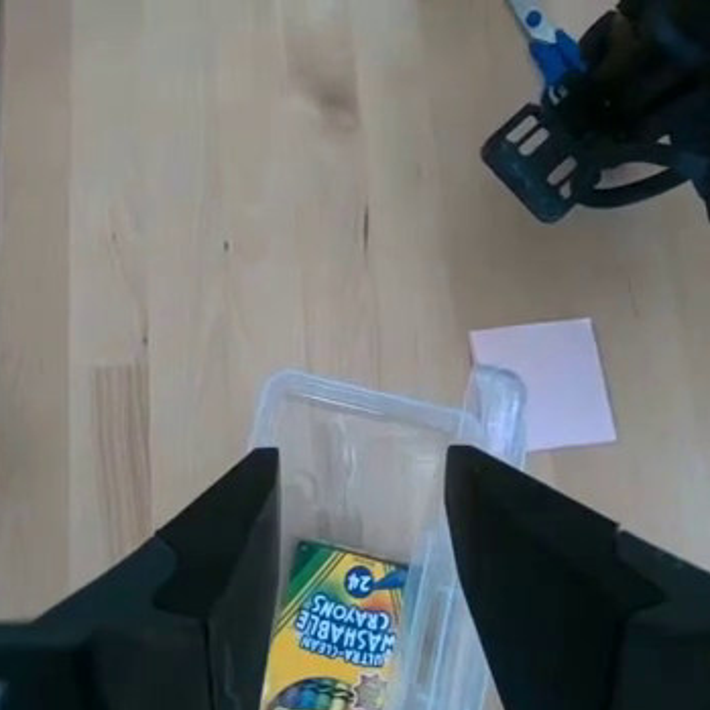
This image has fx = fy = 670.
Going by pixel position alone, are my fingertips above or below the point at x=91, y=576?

Above

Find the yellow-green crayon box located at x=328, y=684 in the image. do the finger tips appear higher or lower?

Higher

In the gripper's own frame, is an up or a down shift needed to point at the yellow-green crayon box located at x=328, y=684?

Down

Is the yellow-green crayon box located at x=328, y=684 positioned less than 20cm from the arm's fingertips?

No

